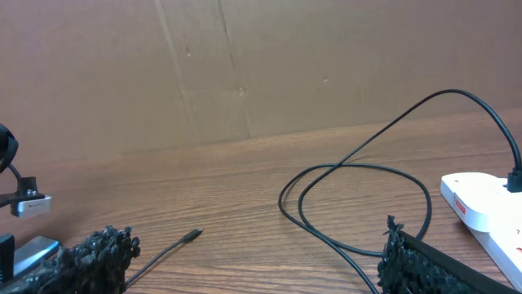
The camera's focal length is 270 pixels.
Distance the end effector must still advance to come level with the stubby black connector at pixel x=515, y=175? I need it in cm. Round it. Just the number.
16
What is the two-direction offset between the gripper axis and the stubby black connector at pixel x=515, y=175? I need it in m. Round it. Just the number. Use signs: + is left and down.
-0.26, 0.07
